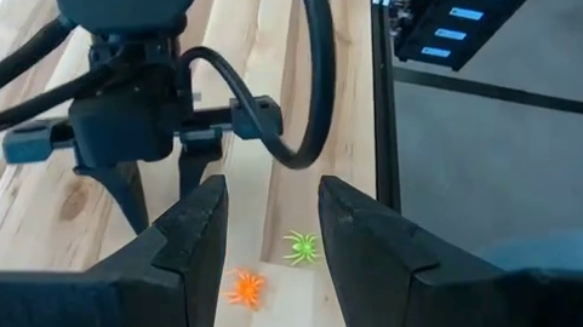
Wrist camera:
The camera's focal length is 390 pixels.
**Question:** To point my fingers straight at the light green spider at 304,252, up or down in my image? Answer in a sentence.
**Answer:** Move the hand down.

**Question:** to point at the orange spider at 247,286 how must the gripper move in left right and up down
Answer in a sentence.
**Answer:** 0.6 cm left and 15.9 cm down should do it.

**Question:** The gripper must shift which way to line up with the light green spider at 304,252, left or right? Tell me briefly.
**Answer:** The light green spider at 304,252? right.

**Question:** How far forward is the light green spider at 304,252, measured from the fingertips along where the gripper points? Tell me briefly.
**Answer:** The light green spider at 304,252: 16.5 cm.

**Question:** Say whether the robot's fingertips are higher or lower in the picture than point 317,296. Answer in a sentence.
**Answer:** The robot's fingertips are higher in the picture.

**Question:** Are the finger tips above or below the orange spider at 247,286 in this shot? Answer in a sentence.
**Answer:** In the shot, the finger tips are above the orange spider at 247,286.

